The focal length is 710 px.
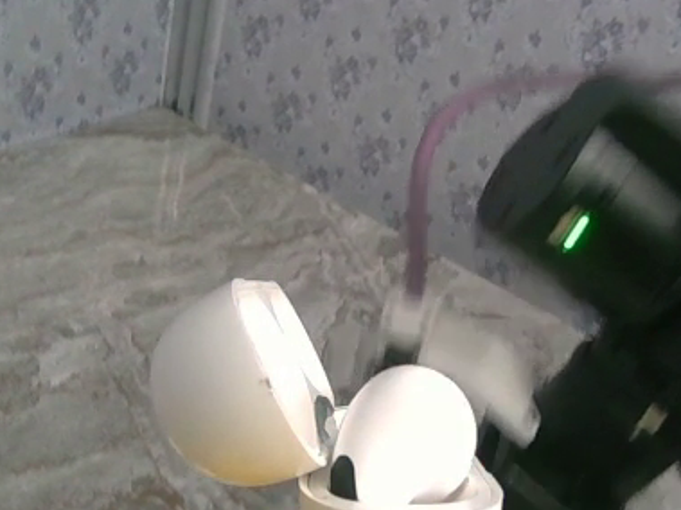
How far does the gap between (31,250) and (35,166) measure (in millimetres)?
131

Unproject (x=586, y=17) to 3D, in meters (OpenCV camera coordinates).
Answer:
(0.218, -0.210, 0.625)

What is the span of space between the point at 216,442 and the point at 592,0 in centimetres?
64.5

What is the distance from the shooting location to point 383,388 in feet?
0.251

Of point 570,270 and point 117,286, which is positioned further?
point 117,286

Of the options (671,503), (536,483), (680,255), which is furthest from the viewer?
(671,503)

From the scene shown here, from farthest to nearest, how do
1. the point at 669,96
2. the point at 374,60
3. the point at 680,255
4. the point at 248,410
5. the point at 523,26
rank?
1. the point at 374,60
2. the point at 523,26
3. the point at 669,96
4. the point at 680,255
5. the point at 248,410

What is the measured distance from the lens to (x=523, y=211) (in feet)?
0.709

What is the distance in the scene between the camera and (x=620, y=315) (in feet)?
0.739

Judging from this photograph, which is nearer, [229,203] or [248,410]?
[248,410]

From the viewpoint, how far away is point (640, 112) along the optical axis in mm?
203

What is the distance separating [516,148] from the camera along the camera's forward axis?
251 millimetres

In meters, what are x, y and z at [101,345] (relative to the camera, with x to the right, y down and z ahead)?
(-0.162, 0.062, 0.483)

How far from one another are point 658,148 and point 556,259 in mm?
44

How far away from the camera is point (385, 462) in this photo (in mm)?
70

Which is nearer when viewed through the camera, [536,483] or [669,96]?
[536,483]

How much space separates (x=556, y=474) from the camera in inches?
10.20

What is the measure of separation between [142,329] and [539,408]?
320mm

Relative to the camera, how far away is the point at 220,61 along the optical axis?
2.754 ft

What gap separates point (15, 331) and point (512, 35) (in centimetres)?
49.2

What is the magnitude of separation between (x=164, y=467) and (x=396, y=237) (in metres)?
0.364

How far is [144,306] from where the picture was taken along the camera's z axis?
1.732 feet

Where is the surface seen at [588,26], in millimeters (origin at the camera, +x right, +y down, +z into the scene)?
(220, -203, 628)
